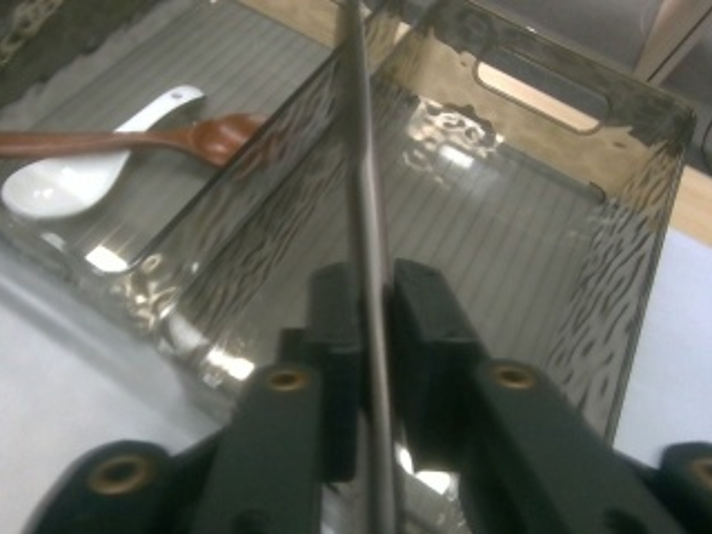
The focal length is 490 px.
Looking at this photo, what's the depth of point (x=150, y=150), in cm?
28.5 cm
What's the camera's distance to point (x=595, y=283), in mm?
266 mm
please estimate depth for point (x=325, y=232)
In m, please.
0.281 m
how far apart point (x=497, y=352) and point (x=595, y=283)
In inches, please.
2.5 in
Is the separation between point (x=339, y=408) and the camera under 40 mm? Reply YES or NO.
NO
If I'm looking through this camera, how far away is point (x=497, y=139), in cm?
34.1 cm
